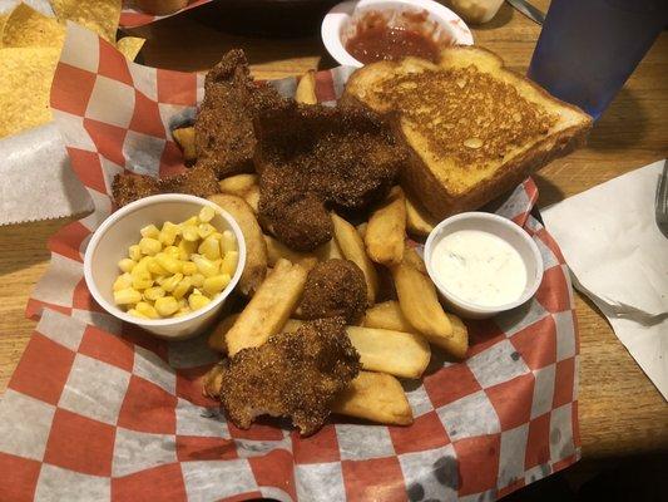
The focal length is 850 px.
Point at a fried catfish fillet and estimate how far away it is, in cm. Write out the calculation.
Pixel: (318, 166)
Edges: (260, 205), (384, 123)
Size in the image = √((384 − 260)² + (205 − 123)²) = 149 px
Real size ≈ 7.1 cm
Depth = focal length × real size / size in the image = 850 × 7.1 / 149 = 40.5 cm
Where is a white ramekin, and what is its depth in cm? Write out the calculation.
Pixel: (129, 235)
Edges: (90, 239), (236, 283)
Size in the image = √((236 − 90)² + (283 − 239)²) = 152 px
Real size ≈ 7.0 cm
Depth = focal length × real size / size in the image = 850 × 7.0 / 152 = 39.1 cm
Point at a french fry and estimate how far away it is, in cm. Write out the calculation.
Pixel: (384, 349)
Edges: (286, 323), (427, 360)
Size in the image = √((427 − 286)² + (360 − 323)²) = 146 px
Real size ≈ 6.6 cm
Depth = focal length × real size / size in the image = 850 × 6.6 / 146 = 38.4 cm
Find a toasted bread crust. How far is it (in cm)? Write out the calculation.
Pixel: (504, 172)
Edges: (341, 102), (579, 144)
Size in the image = √((579 − 341)² + (144 − 102)²) = 242 px
Real size ≈ 12.7 cm
Depth = focal length × real size / size in the image = 850 × 12.7 / 242 = 44.6 cm
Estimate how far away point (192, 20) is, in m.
0.539
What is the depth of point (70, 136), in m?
0.410
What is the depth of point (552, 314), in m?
0.399
